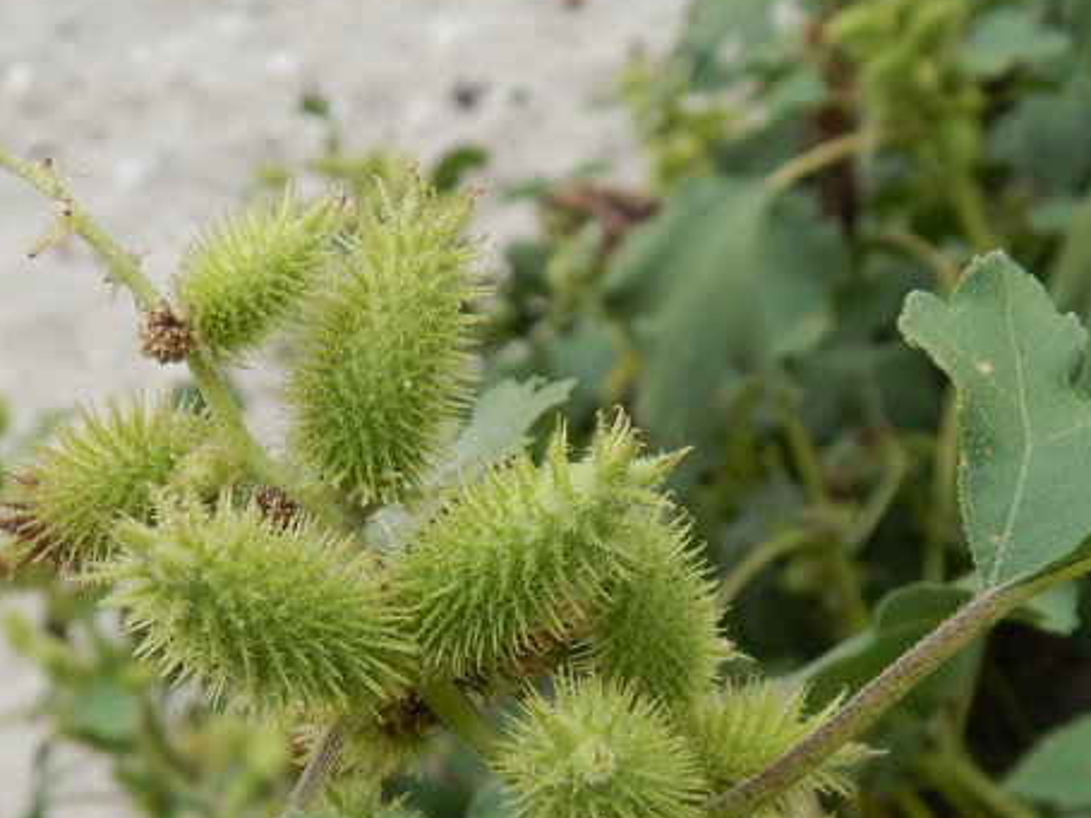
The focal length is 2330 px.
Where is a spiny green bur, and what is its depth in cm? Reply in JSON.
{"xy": [384, 346], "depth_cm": 17.3}
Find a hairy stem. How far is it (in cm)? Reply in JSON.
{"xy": [883, 694], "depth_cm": 16.8}
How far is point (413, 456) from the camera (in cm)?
17.8
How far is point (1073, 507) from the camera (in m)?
0.175
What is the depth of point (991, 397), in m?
0.179
